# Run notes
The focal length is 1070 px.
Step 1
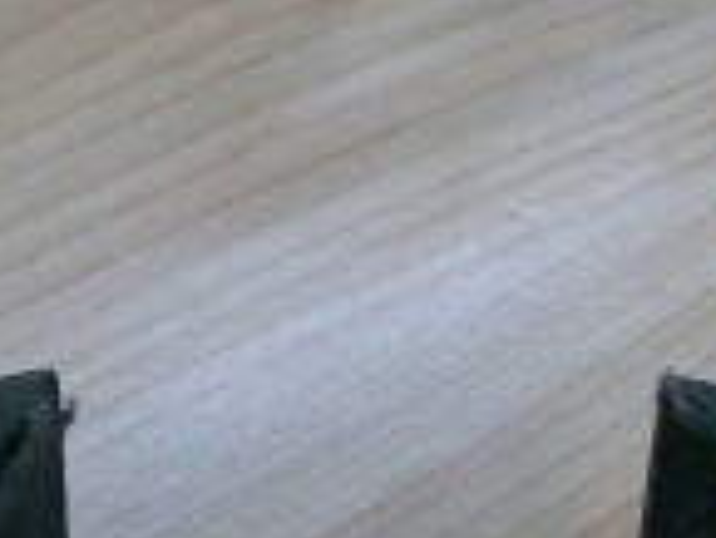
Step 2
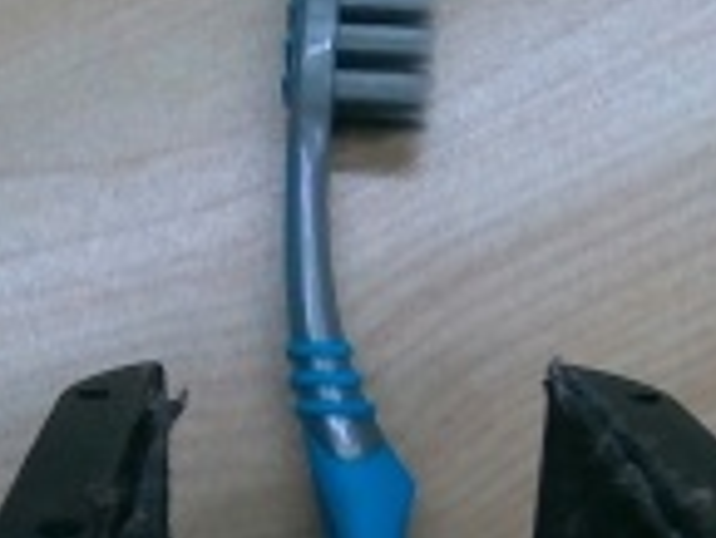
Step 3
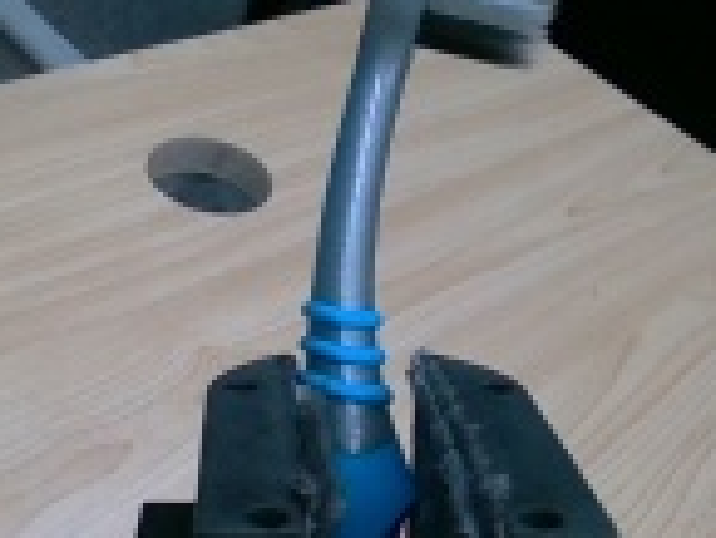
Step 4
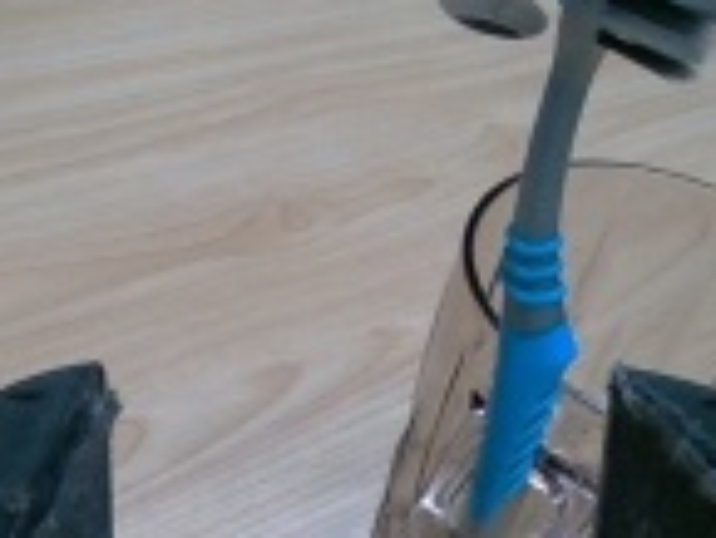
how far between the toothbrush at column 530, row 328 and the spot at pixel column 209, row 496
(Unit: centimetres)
~13.4 centimetres
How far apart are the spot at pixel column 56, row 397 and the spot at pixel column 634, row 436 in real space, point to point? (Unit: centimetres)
~5.1 centimetres
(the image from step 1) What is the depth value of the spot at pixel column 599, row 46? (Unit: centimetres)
~18.2 centimetres
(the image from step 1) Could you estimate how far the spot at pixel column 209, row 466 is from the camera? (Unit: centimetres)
~13.2 centimetres
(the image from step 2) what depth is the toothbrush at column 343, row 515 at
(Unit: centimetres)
~11.5 centimetres
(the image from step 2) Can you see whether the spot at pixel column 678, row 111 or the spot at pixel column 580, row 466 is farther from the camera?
the spot at pixel column 678, row 111
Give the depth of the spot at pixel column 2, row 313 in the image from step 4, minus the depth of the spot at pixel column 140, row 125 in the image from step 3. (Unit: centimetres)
-13.5 centimetres
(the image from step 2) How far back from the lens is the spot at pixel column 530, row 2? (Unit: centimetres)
~14.5 centimetres
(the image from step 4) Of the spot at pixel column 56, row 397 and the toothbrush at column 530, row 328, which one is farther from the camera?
the toothbrush at column 530, row 328
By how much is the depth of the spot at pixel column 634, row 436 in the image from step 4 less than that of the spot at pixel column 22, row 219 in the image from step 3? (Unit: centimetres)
27.1 centimetres
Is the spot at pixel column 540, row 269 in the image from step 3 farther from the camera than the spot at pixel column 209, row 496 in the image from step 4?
yes
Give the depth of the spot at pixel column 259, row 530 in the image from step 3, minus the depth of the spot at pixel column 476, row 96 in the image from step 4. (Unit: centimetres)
-36.4 centimetres
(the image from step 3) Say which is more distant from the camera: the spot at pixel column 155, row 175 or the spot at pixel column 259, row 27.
the spot at pixel column 259, row 27
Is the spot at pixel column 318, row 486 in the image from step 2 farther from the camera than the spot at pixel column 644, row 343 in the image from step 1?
no
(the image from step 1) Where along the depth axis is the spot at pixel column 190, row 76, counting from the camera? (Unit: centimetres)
~16.8 centimetres
